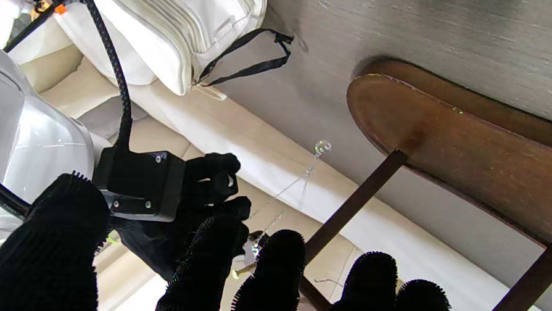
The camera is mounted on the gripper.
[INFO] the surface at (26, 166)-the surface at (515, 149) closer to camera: The surface at (26, 166)
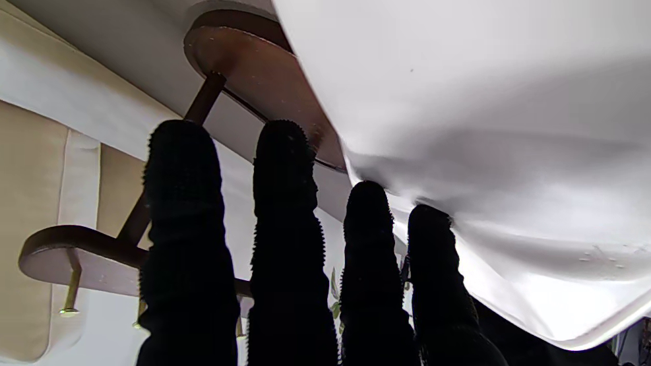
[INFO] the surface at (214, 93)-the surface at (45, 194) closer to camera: The surface at (214, 93)
